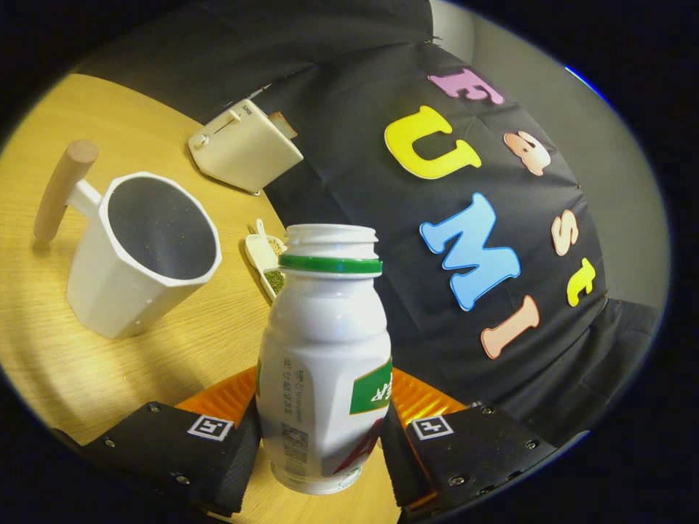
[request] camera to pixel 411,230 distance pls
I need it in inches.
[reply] 29.8 inches
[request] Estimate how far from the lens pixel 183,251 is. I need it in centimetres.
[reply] 12.3 centimetres
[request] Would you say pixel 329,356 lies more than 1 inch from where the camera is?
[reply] yes
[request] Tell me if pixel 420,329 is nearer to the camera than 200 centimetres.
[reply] yes
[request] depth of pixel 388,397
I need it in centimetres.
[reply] 8.7 centimetres
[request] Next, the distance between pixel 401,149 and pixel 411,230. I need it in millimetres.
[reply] 336 millimetres
